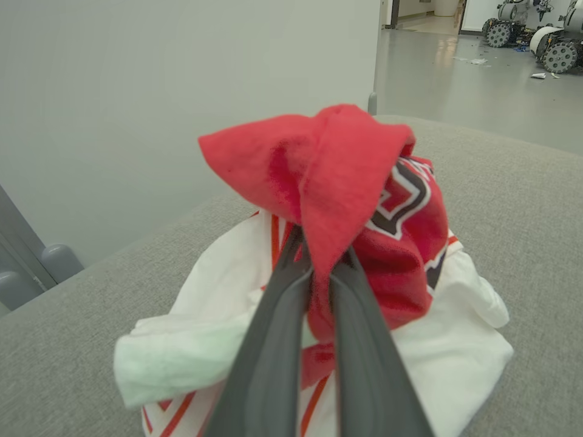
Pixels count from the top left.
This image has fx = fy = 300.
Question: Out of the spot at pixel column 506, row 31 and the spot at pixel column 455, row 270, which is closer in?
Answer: It's the spot at pixel column 455, row 270.

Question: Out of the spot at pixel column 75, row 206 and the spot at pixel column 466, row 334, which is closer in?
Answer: It's the spot at pixel column 466, row 334.

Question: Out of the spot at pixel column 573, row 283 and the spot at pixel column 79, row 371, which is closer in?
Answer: It's the spot at pixel column 79, row 371.

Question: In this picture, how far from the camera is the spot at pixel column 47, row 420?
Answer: It's about 154 millimeters away.

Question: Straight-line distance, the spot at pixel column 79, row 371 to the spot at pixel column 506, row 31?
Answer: Best guess: 3722 millimeters.

